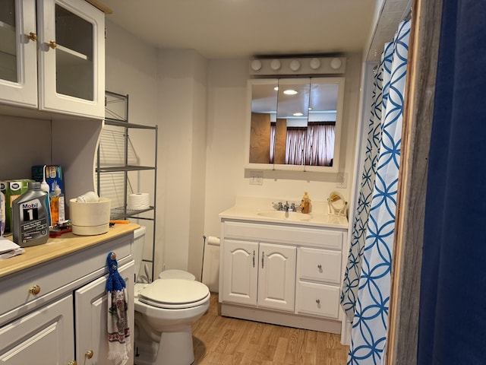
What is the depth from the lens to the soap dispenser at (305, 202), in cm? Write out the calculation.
Edge pixels: (305, 191), (305, 213)
Actual span parallel to the image plane ≈ 19.8 cm
Span in the image = 213 - 191 = 22 px
Focal length ≈ 310 px
Distance = focal length * actual span / span in the image = 310 * 19.8 / 22 = 279.0 cm
